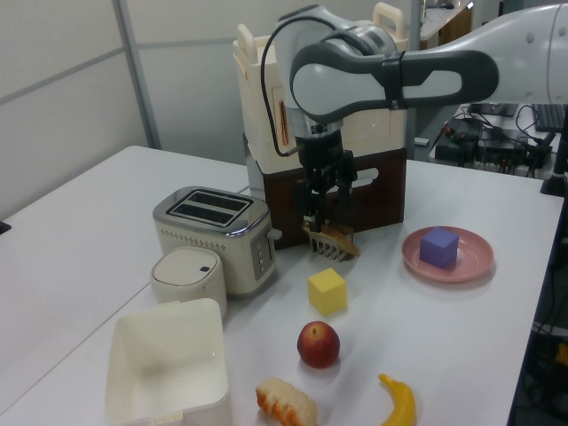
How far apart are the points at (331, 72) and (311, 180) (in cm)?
24.0
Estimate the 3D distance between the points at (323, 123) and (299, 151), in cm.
6.9
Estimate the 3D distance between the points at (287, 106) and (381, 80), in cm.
21.5
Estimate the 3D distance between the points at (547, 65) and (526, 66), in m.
0.020
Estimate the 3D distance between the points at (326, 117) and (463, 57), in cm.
18.5
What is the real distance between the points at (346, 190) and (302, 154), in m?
0.129
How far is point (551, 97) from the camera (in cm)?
60.3
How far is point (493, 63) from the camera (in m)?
0.590
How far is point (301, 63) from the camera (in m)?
0.677
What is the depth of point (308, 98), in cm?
68.3
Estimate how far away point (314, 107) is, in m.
0.688
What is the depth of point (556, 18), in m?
0.576
